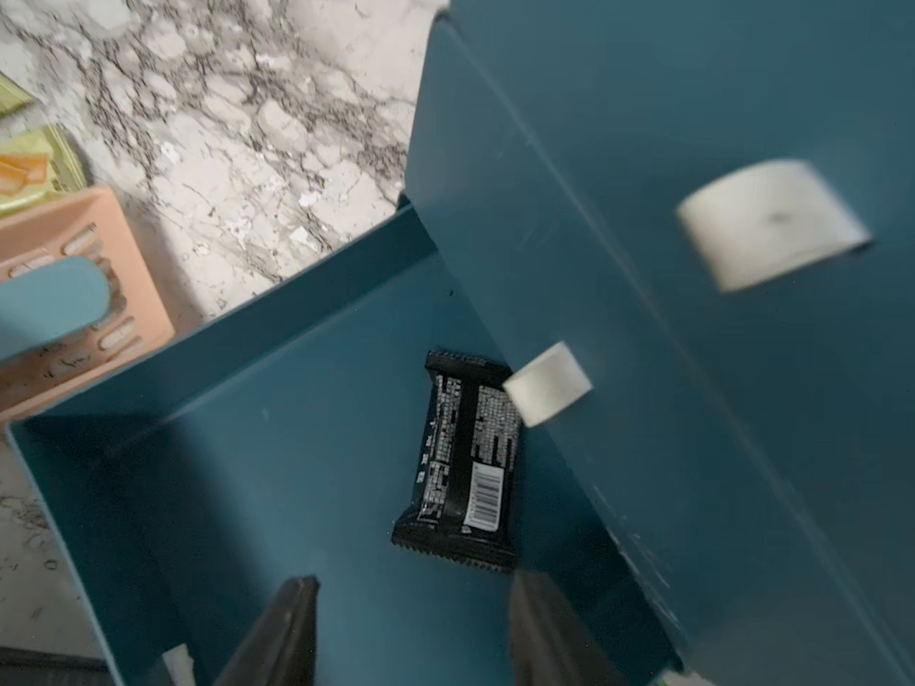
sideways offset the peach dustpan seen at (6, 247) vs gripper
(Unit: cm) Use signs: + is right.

-19.2

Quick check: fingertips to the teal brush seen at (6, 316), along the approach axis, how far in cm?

12.6

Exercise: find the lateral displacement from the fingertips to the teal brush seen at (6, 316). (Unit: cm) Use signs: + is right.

-17.4

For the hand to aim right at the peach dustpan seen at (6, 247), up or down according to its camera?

up

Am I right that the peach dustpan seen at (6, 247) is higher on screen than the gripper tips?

yes

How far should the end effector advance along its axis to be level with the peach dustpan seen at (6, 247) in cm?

15.9

